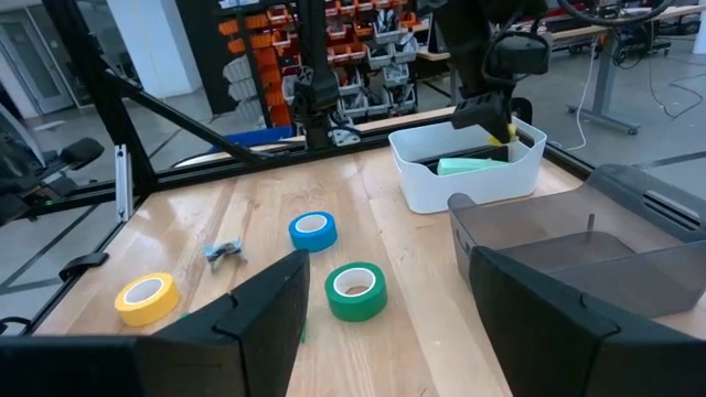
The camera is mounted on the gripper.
To extend this photo's scene beyond the gripper, continuing away from the blue roll at (x=312, y=226), should I add canvas on the right or left edge? Answer: right
Suppose the photo is turned upside down. Does the blue roll at (x=312, y=226) end up nearer the top than the green roll at (x=356, y=290)? Answer: no
